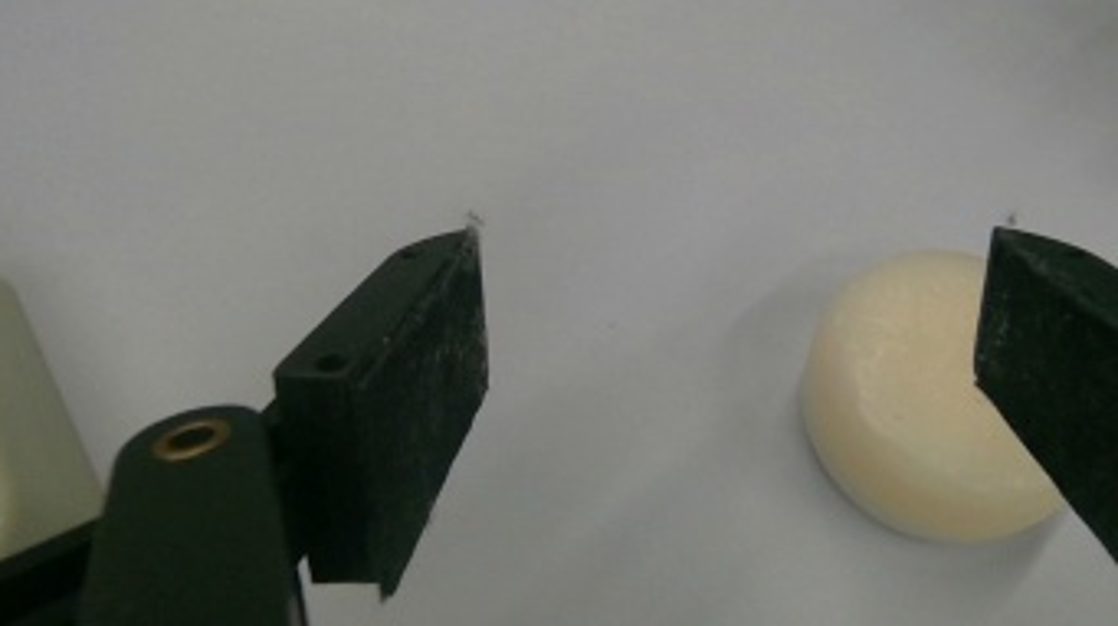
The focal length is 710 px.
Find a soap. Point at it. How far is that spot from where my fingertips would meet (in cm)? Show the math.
Where the fingertips would meet: pixel (719, 280), depth ≈ 11.4 cm
Soap: pixel (926, 460), depth ≈ 14.6 cm
Ahead = object depth − fingertip depth = 14.6 − 11.4 = 3.2 cm
Right of the fingertips ≈ 4.5 cm
Down from the fingertips ≈ 3.9 cm
Distance = √(ahead² + right² + down²) = √(3.2² + 4.5² + 3.9²) = 6.8 cm
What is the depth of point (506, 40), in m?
0.275
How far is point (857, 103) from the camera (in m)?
0.260
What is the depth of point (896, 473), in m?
0.148
